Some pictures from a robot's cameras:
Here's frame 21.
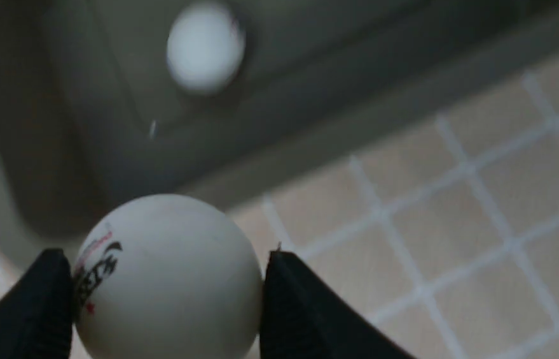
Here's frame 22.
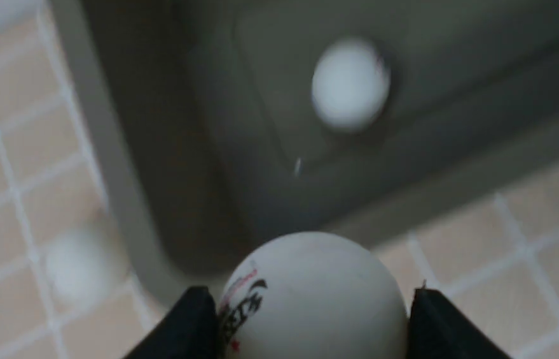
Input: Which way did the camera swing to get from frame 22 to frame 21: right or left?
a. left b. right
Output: b
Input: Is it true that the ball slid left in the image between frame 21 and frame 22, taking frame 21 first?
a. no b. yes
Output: a
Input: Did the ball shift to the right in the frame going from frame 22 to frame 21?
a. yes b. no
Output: b
